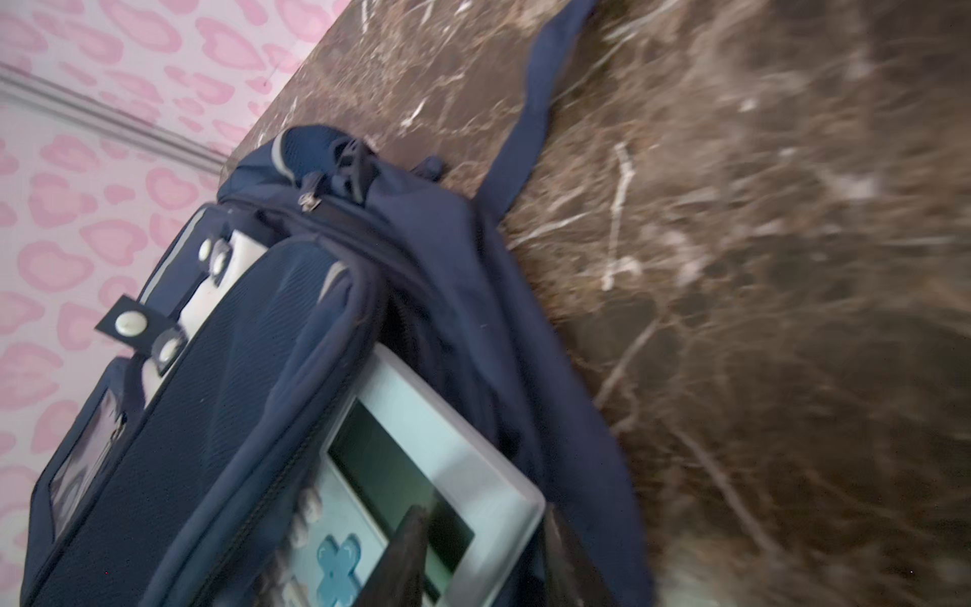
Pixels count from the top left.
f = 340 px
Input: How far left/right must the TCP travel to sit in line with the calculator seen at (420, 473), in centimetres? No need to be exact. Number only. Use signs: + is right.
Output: -2
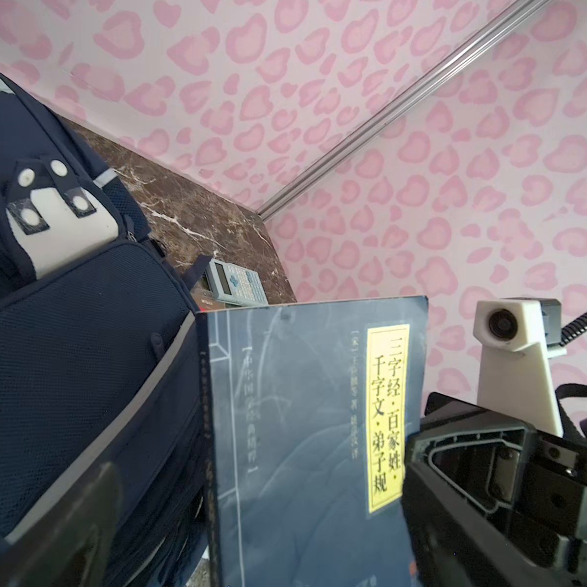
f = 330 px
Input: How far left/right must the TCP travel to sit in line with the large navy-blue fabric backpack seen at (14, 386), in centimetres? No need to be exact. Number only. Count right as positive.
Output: -15
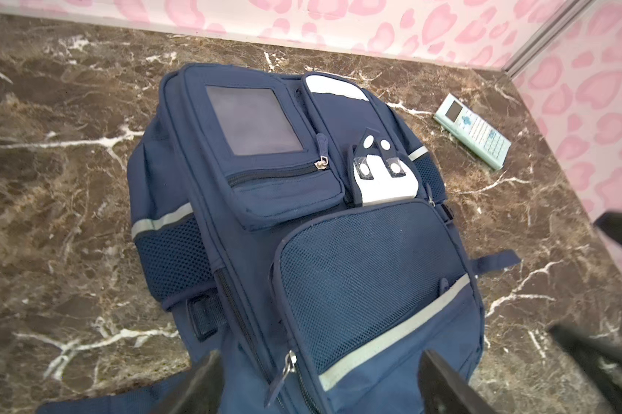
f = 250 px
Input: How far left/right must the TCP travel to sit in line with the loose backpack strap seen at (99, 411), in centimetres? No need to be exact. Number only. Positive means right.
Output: -20
